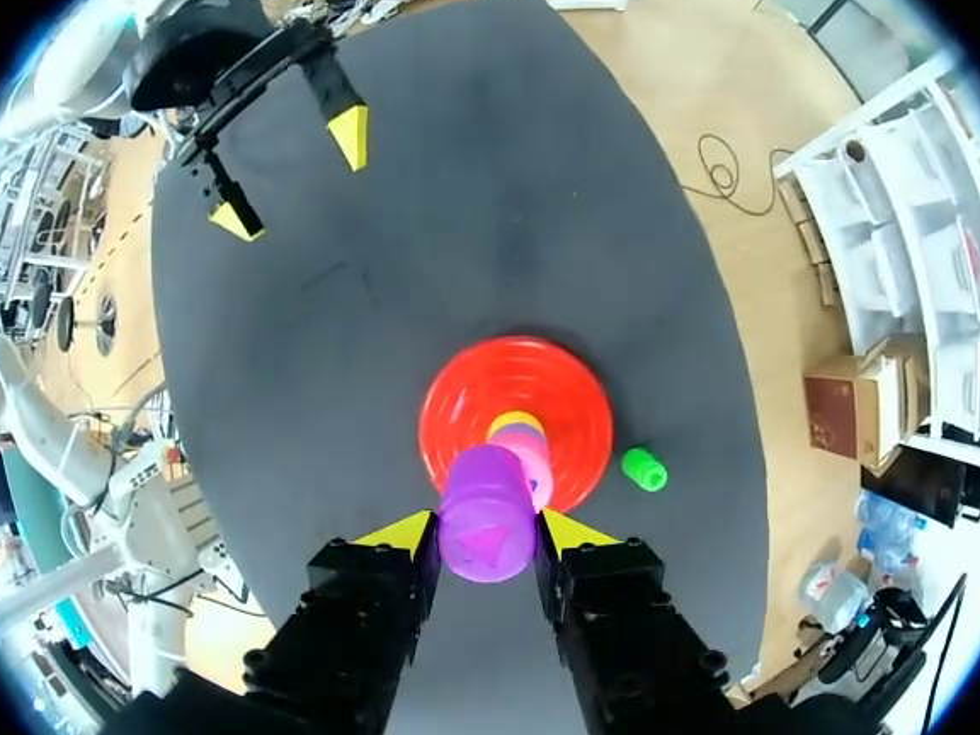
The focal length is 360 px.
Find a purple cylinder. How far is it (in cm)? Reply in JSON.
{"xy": [487, 507], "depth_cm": 10.4}
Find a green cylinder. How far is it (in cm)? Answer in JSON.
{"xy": [642, 465], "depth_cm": 28.9}
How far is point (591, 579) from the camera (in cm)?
7.5
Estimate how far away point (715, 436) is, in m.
0.311
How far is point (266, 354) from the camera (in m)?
0.327
